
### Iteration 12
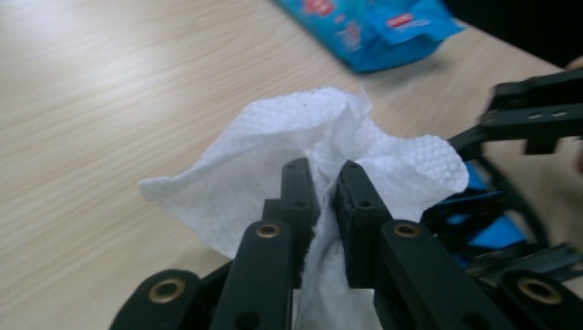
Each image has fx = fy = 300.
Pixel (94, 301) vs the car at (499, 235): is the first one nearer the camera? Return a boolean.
true

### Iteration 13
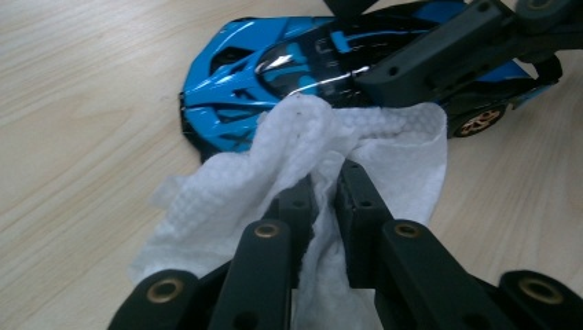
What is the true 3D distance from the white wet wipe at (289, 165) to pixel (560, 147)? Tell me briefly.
Estimated: 13.6 centimeters.
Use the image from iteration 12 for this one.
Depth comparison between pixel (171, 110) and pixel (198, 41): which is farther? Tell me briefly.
Pixel (198, 41) lies farther out.
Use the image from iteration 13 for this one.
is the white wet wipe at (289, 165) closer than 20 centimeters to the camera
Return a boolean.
true

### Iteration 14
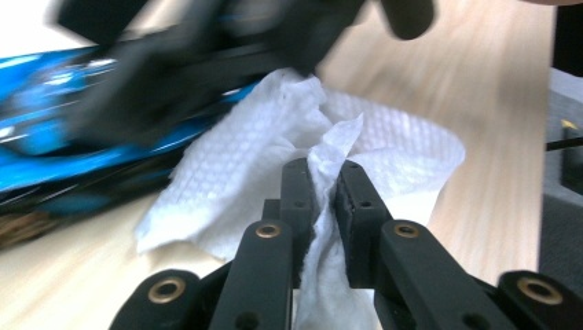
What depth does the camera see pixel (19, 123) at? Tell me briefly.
Pixel (19, 123) sits about 9.6 centimeters away.
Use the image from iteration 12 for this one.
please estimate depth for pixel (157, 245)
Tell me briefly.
14.5 centimeters or so.

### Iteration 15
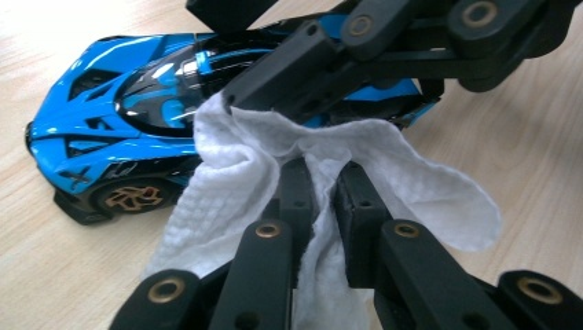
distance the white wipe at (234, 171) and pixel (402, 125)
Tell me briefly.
I'd say 6.8 centimeters.
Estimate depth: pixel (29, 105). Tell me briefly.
It's about 12.2 centimeters away.
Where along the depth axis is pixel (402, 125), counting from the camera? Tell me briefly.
I'd estimate 10.9 centimeters.
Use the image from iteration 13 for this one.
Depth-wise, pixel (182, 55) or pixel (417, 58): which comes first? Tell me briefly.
Pixel (417, 58) is the nearer one.
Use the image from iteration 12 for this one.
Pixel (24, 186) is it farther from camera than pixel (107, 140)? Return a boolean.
false

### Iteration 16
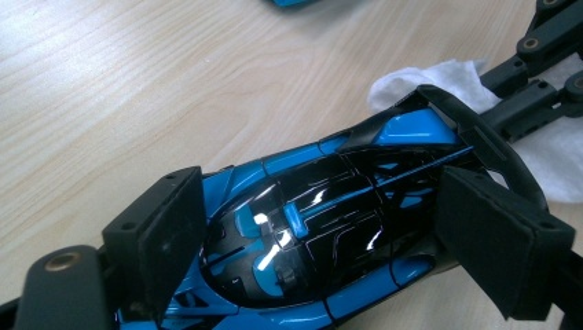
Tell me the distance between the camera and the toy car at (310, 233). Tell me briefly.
I'd estimate 7.9 centimeters.

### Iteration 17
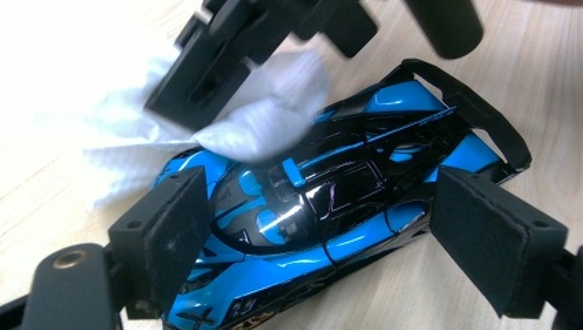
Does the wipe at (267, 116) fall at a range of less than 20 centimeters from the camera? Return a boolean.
true
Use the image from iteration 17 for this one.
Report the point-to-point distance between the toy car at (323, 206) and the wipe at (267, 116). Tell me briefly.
My estimate is 3.7 centimeters.
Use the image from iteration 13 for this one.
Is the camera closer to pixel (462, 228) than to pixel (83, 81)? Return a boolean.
true
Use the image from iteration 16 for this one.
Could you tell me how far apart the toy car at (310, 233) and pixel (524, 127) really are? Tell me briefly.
It's about 10.9 centimeters.
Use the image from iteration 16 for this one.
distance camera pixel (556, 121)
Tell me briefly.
Pixel (556, 121) sits about 12.6 centimeters away.
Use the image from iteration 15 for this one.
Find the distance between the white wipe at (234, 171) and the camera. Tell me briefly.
Estimated at 7.2 centimeters.
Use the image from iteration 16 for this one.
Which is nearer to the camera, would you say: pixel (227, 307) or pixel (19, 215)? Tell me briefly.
Pixel (227, 307) sits closer.
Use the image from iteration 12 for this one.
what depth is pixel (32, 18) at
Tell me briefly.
23.9 centimeters or so.
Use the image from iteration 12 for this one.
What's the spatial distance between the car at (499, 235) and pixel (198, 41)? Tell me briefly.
Just about 25.8 centimeters.
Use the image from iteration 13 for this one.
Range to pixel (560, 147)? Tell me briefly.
Estimated at 13.7 centimeters.
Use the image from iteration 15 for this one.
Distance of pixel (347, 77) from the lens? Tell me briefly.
7.0 centimeters or so.
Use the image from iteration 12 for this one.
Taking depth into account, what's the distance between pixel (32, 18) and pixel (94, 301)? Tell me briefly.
They're about 24.4 centimeters apart.
